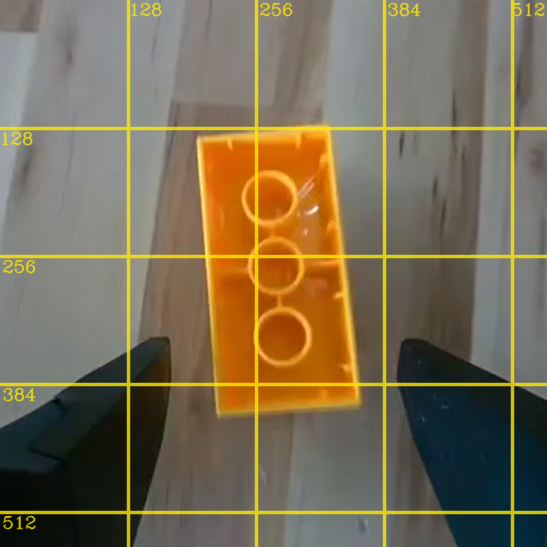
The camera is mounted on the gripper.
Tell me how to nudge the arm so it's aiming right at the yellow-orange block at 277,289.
0.4 cm left and 1.5 cm up should do it.
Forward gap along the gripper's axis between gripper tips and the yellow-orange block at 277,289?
About 0.6 cm.
